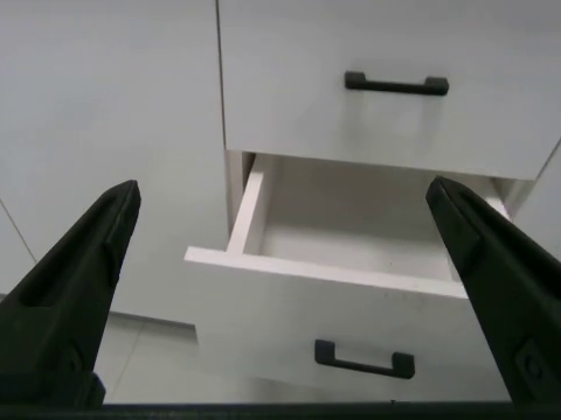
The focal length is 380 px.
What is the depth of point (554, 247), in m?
0.50
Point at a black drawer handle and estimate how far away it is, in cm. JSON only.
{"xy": [436, 85], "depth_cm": 37.7}
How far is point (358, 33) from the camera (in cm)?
36.9
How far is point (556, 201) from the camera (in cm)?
45.7
